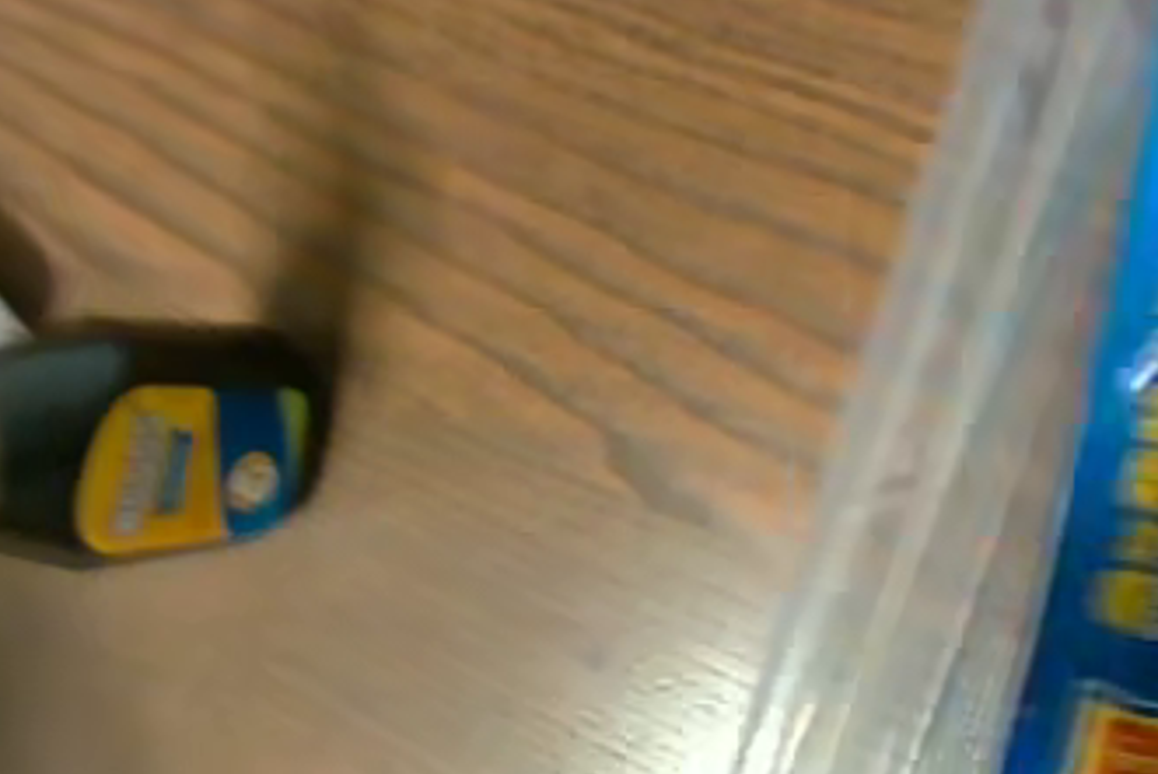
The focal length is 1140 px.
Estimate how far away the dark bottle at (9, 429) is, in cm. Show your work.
Physical size ~ 3.7 cm
Edges: (4, 350), (19, 549)
Size in pixels = sqrt((19 - 4)**2 + (549 - 350)**2) = 200 px
Distance = focal length * physical size / size in pixels = 1140 * 3.7 / 200 = 21.1 cm
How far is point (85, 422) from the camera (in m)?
0.21
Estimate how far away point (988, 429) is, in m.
0.21
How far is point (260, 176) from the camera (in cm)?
27.3
